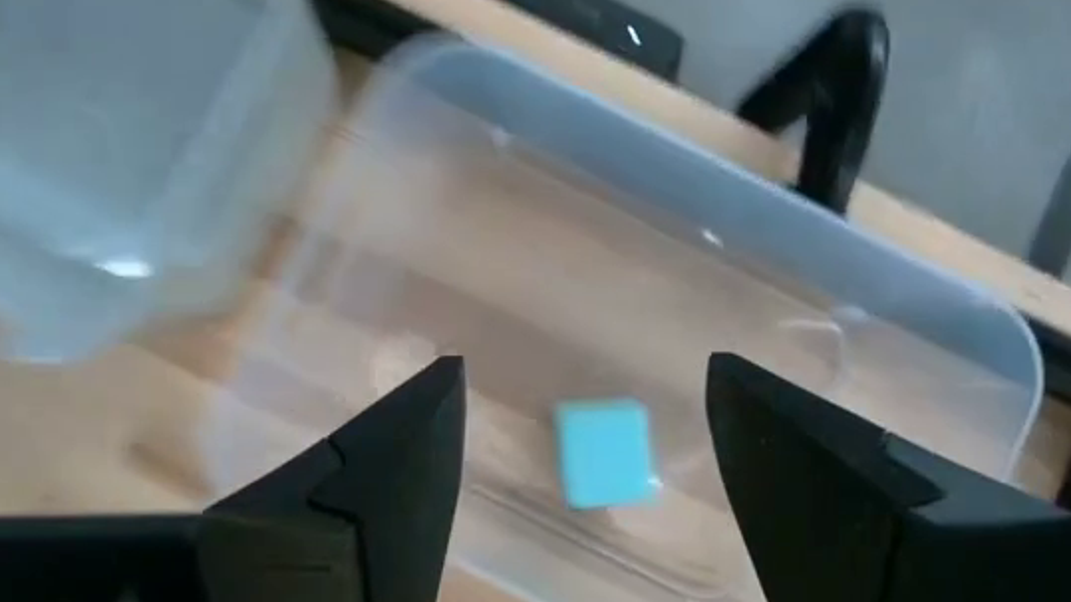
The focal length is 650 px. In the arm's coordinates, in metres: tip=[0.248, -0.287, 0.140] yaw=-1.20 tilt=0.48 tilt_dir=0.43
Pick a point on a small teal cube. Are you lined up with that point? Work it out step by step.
Small teal cube: at (603, 426)
Where the gripper would land: (570, 360)
Offset right in the image ≈ 0.010 m
Offset up in the image ≈ -0.021 m
Image right, in the arm's axes = (cos(yaw), sin(yaw)) = (cos(-1.20), sin(-1.20)) = (0.362, -0.932)
Image up, in the arm's axes = (-sin(yaw), cos(yaw)) = (0.932, 0.362)
Move = offset right × image right + offset up × image up = 0.010 × (0.362, -0.932) + (-0.021) × (0.932, 0.362) = (-0.016, -0.017) m
Target = tip + move = (0.248, -0.287) + (-0.016, -0.017) = (0.232, -0.304) m
Length of the move = √((-0.016)² + (-0.017)²) = 0.023 m
Lined up (within 0.02 m)? 0.023 ≥ 0.02, so no
